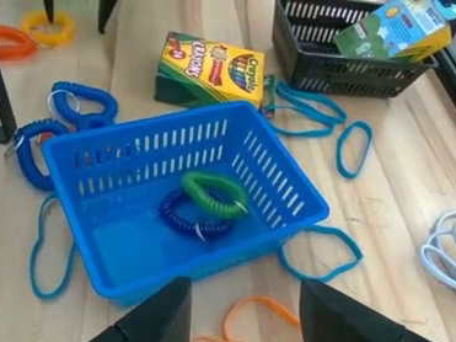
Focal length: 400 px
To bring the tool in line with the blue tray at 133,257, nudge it left.
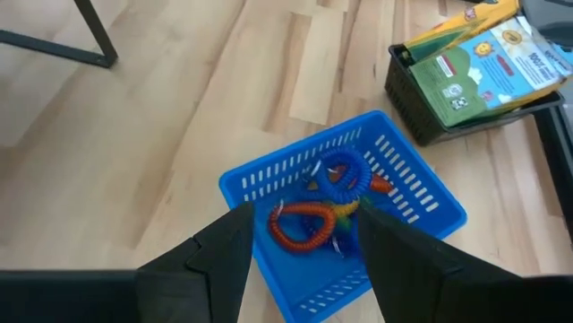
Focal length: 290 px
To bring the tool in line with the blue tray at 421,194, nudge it right.
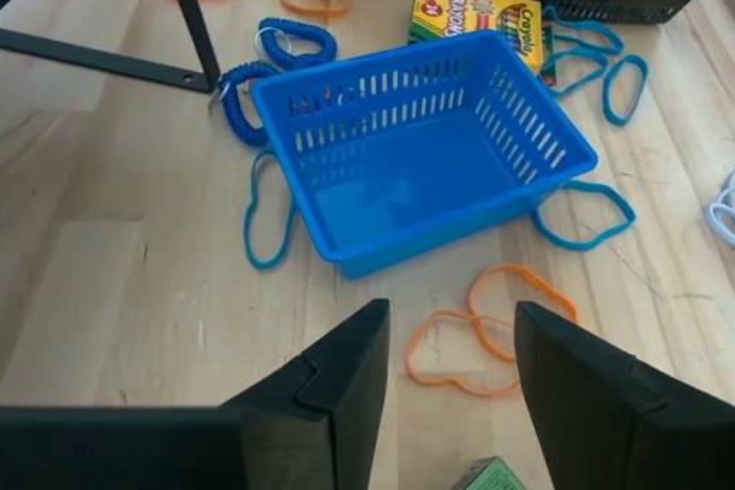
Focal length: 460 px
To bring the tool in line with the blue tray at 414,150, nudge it left.
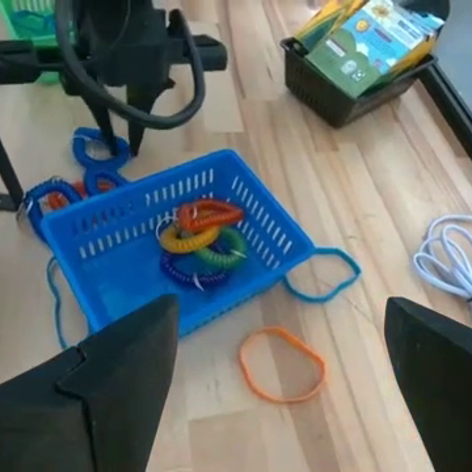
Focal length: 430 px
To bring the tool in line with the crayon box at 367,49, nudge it right.
